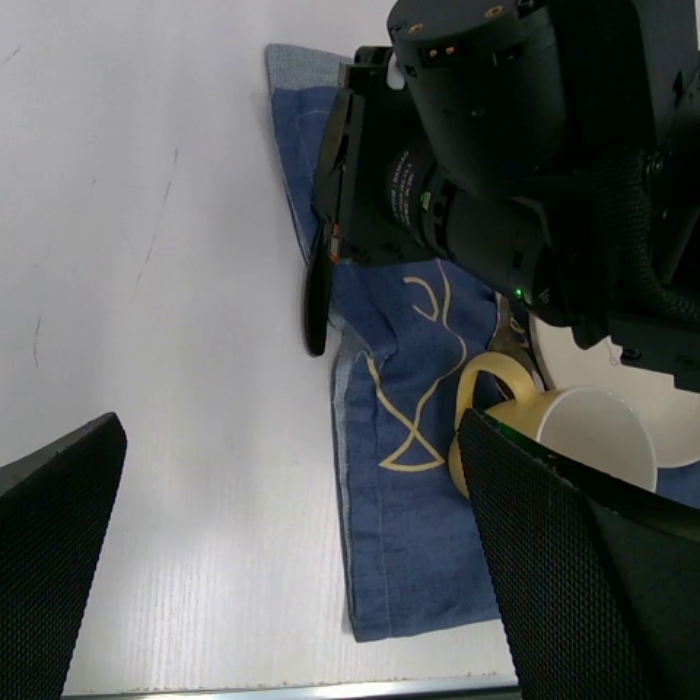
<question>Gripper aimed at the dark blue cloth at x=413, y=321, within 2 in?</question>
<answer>no</answer>
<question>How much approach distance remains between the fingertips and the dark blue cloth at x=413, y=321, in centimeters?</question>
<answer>15 cm</answer>
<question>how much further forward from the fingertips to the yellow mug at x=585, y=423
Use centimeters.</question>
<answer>9 cm</answer>
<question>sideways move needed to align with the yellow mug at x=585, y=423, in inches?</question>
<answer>right: 7 in</answer>
